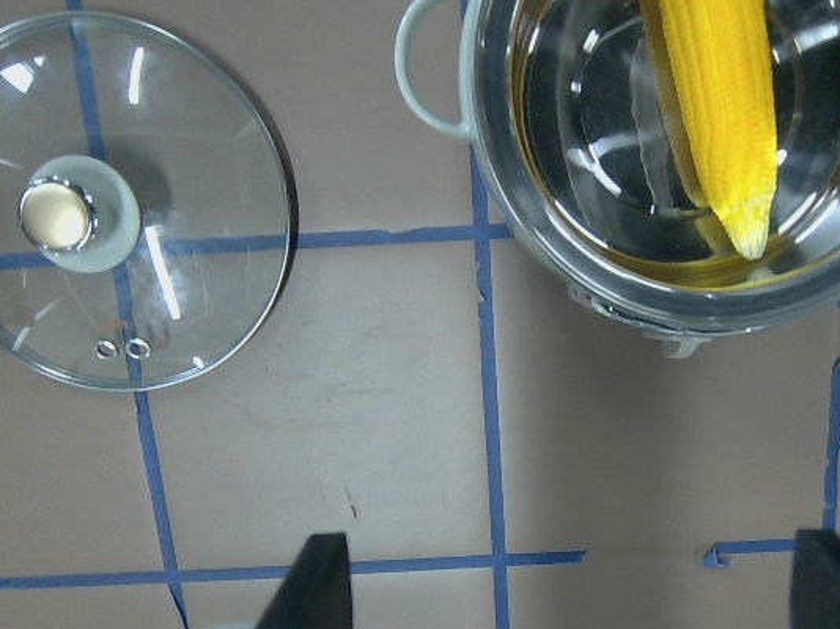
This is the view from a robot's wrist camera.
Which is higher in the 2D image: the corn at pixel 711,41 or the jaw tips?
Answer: the corn at pixel 711,41
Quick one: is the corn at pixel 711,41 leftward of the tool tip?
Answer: no
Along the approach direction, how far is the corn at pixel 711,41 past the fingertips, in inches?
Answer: ~10 in
